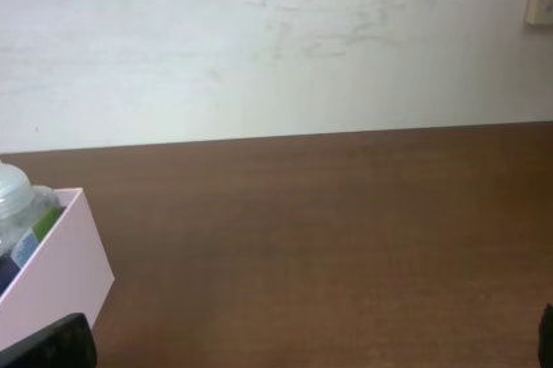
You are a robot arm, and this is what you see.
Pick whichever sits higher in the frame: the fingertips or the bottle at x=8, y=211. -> the bottle at x=8, y=211
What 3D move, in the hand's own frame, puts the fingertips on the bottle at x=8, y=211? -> 18.0cm left / 5.6cm down / 15.6cm forward
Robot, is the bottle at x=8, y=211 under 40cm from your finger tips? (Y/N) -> Y
